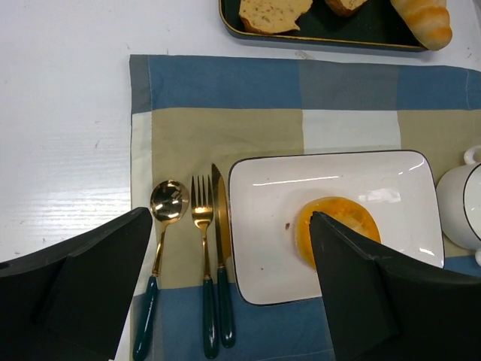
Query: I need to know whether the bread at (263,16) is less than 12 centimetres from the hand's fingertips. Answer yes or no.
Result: No
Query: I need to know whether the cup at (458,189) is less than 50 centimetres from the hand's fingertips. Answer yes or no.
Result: Yes
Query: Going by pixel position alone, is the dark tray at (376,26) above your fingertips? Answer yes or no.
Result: Yes
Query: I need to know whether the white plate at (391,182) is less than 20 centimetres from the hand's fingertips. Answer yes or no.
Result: No
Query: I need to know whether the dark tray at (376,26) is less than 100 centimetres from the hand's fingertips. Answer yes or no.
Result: Yes
